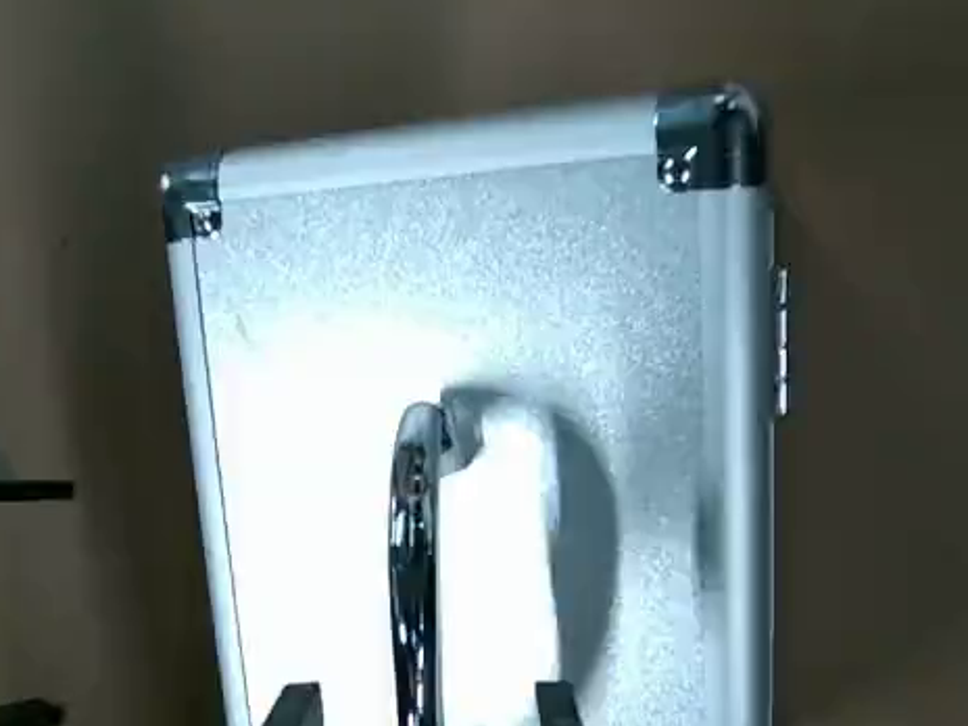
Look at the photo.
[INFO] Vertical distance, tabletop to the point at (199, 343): 16.1cm
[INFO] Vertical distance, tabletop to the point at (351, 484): 16.0cm
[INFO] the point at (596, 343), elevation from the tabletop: 15.9cm
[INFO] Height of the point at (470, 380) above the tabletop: 15.9cm
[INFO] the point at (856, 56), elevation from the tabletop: 0.0cm
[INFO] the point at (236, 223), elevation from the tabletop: 16.1cm
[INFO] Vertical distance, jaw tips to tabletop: 21.2cm
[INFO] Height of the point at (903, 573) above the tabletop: 0.0cm
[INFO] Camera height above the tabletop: 34.3cm
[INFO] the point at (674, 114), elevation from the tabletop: 16.0cm
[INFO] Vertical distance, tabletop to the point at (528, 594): 15.7cm
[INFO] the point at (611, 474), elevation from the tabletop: 15.8cm
